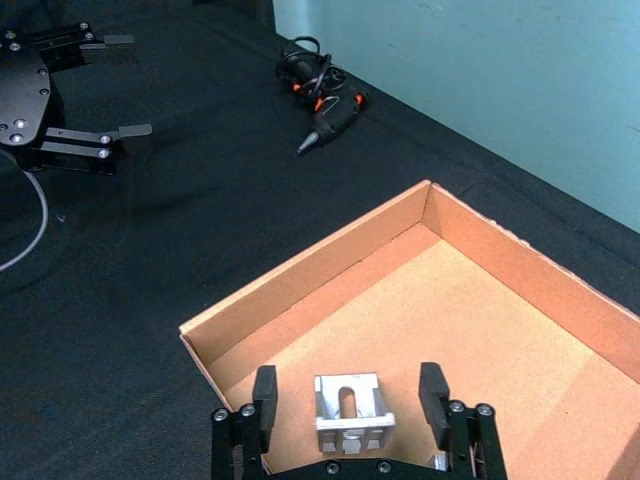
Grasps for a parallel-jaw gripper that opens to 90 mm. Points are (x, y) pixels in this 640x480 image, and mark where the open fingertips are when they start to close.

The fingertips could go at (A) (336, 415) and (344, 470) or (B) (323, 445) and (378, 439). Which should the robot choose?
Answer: A

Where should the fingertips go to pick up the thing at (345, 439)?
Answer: [[349, 413], [353, 473]]

